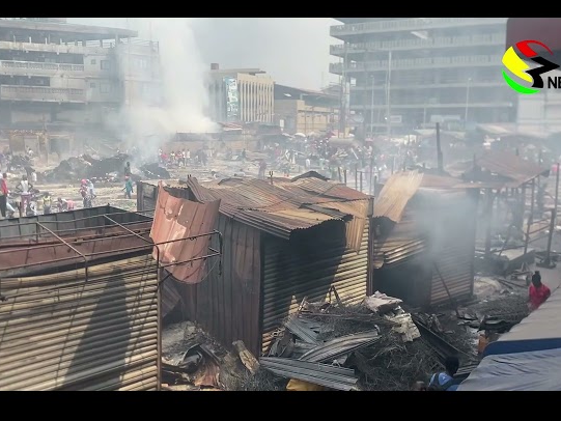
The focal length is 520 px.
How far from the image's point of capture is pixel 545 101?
112 ft

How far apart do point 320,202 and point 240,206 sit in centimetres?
155

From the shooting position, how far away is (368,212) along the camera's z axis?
30.4ft

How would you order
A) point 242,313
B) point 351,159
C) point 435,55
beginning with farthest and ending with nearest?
point 435,55 → point 351,159 → point 242,313

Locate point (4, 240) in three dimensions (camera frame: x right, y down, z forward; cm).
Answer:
(-364, 39, 692)

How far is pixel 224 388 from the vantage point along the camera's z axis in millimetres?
7240

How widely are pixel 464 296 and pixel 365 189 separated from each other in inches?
522

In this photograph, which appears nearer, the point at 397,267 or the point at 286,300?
the point at 286,300

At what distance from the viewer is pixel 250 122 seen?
121 feet

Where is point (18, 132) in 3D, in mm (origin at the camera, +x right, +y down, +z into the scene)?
(-14168, -4234, 28210)

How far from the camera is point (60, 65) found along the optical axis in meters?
33.9

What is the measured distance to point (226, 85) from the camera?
126ft

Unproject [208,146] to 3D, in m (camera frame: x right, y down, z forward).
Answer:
(-4.47, -3.99, 32.40)

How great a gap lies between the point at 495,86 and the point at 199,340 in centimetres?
4094

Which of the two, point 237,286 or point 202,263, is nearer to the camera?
point 202,263

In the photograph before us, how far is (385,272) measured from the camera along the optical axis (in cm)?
1042

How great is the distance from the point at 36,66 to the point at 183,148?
11315mm

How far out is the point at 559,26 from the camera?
30.3 feet

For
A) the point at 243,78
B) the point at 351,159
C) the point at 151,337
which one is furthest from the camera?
the point at 243,78

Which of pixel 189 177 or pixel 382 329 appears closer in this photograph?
pixel 382 329

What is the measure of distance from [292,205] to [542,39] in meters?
5.56

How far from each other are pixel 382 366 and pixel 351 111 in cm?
3961

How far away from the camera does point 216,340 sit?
8511 millimetres
